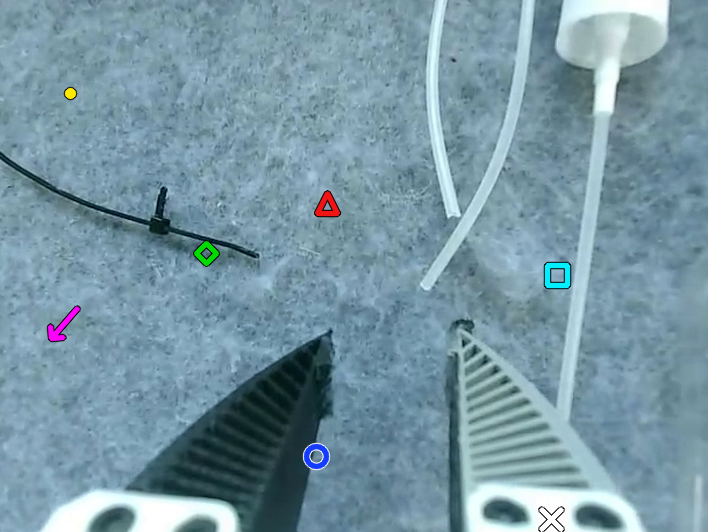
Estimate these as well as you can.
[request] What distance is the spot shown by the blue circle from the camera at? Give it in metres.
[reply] 0.141
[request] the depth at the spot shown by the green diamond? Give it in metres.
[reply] 0.157
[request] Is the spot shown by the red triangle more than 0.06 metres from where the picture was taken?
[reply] Yep.
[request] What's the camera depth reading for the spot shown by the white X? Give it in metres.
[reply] 0.072
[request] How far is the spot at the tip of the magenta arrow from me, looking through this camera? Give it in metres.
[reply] 0.169
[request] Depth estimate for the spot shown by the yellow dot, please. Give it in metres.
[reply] 0.178
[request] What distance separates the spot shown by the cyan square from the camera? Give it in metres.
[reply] 0.130
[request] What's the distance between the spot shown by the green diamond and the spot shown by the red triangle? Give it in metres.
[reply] 0.040
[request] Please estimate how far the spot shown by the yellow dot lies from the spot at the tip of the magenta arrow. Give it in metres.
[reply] 0.082
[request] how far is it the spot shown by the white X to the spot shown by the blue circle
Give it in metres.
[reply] 0.081
